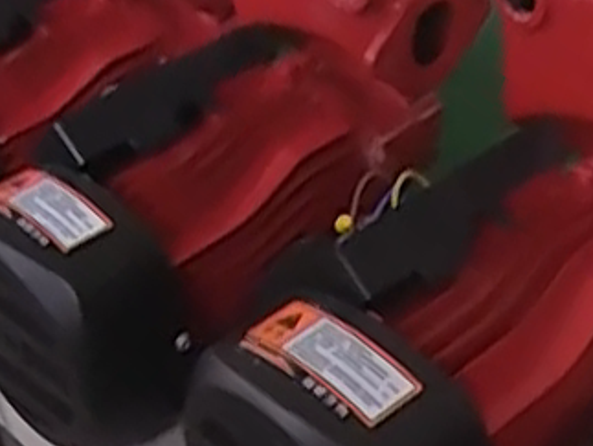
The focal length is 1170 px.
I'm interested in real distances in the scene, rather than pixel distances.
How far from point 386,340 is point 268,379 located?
0.140 ft

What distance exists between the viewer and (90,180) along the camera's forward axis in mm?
501

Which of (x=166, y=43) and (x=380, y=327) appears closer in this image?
(x=380, y=327)

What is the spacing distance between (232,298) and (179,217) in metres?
0.043

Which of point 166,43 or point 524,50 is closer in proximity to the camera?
point 524,50

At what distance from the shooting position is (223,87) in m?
0.556

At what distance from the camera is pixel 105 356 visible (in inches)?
18.81

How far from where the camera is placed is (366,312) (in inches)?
16.08

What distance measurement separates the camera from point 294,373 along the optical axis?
0.388 metres

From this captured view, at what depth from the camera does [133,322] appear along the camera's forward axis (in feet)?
1.572

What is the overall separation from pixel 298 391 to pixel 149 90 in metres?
0.194

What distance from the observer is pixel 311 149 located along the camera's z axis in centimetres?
54.9

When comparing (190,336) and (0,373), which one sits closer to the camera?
(190,336)

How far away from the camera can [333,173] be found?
0.540 m

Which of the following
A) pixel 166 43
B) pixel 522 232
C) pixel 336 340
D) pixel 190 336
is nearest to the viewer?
pixel 336 340

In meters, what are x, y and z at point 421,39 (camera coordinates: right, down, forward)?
(0.056, -0.082, 0.530)

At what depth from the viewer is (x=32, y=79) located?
604 millimetres

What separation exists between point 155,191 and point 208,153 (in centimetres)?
4.1

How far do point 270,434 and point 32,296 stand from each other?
5.39 inches

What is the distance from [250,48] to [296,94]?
0.031m

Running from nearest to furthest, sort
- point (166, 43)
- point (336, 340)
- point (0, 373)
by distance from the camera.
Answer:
point (336, 340)
point (0, 373)
point (166, 43)

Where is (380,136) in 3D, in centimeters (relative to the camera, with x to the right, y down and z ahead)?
(4.1, -4.1, 56.4)

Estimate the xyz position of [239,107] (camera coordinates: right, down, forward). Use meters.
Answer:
(-0.027, -0.054, 0.551)
